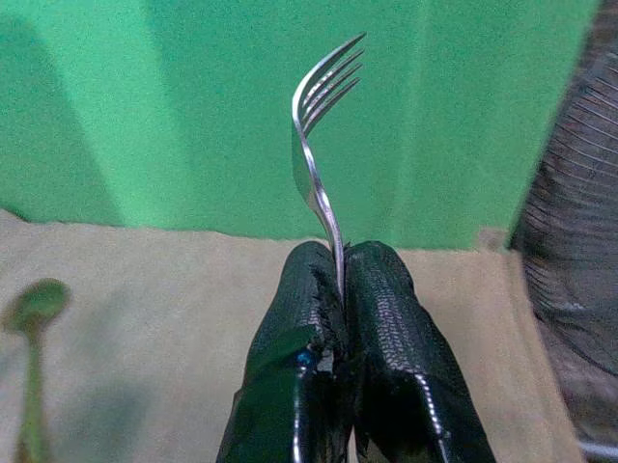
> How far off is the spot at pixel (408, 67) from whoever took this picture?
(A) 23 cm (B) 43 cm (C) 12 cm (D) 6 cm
A
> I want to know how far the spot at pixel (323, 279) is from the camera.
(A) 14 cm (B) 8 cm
B
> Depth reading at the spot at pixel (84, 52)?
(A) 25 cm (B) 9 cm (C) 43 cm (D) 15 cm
A
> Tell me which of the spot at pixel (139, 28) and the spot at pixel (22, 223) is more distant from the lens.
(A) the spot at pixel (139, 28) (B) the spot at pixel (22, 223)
B
